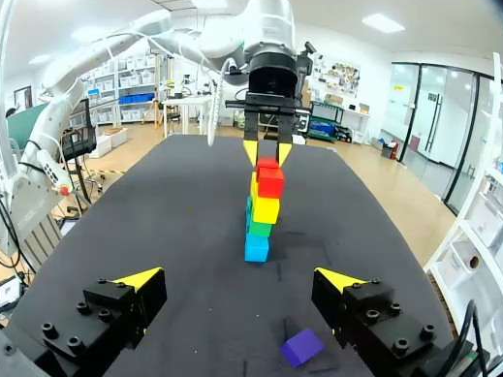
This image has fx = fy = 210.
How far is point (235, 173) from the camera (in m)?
0.517
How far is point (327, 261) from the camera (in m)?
0.295
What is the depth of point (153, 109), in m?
3.920
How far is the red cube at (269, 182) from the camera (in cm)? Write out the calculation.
Physical span: about 3.2 cm
Edge pixels: (258, 182), (283, 182)
Apparent span = 283 - 258 = 25 px
Distance = focal length * physical span / apparent span = 210 * 3.2 / 25 = 26.9 cm
